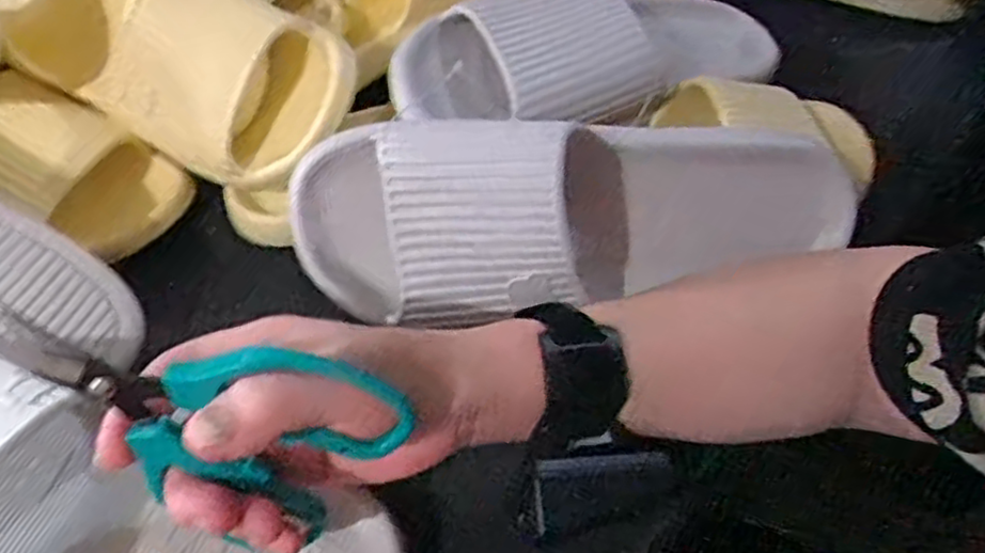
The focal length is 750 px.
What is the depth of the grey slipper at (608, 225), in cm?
37.8
